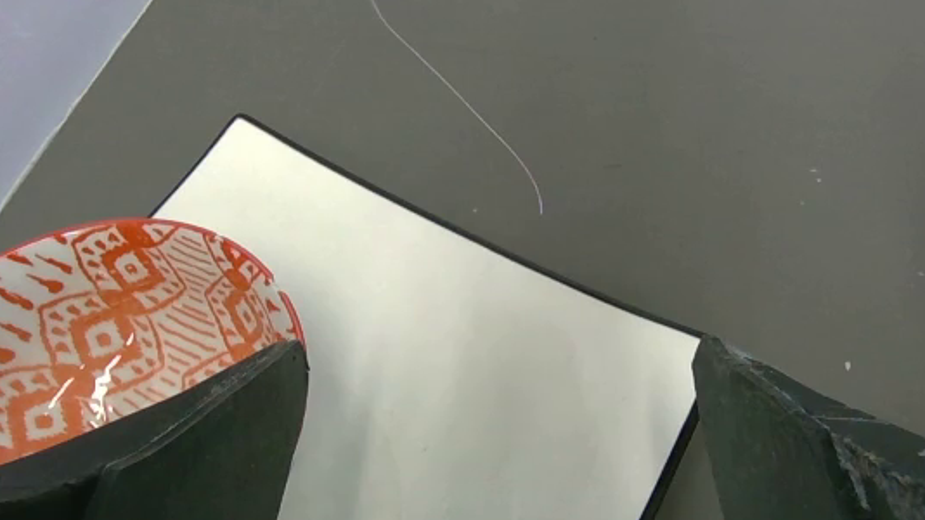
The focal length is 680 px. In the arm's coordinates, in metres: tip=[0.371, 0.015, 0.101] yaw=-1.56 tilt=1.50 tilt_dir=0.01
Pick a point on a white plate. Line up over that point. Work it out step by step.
White plate: pixel (449, 425)
Spot straight below the gripper: (507, 472)
Offset right in the picture ≈ -0.018 m
Offset up in the picture ≈ 0.015 m
Picture right, in the arm's axes = (cos(yaw), sin(yaw)) = (cos(-1.56), sin(-1.56)) = (0.011, -1.000)
Picture up, in the arm's axes = (-sin(yaw), cos(yaw)) = (1.000, 0.011)
Move = offset right × picture right + offset up × picture up = -0.018 × (0.011, -1.000) + 0.015 × (1.000, 0.011) = (0.015, 0.018) m
New position = tip + move = (0.371, 0.015) + (0.015, 0.018) = (0.386, 0.033) m
Distance to move = √(0.015² + 0.018²) = 0.023 m
Lined up to begin with (within 0.02 m)? 0.023 ≥ 0.02, so no
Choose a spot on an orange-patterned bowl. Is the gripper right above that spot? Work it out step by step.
Orange-patterned bowl: pixel (85, 321)
Spot straight below the gripper: (507, 472)
Offset right in the picture ≈ -0.134 m
Offset up in the picture ≈ 0.038 m
Picture right, in the arm's axes = (cos(yaw), sin(yaw)) = (cos(-1.56), sin(-1.56)) = (0.011, -1.000)
Picture up, in the arm's axes = (-sin(yaw), cos(yaw)) = (1.000, 0.011)
Move = offset right × picture right + offset up × picture up = -0.134 × (0.011, -1.000) + 0.038 × (1.000, 0.011) = (0.037, 0.134) m
New position = tip + move = (0.371, 0.015) + (0.037, 0.134) = (0.408, 0.149) m
Distance to move = √(0.037² + 0.134²) = 0.139 m
Lined up (within 0.02 m)? 0.139 ≥ 0.02, so no
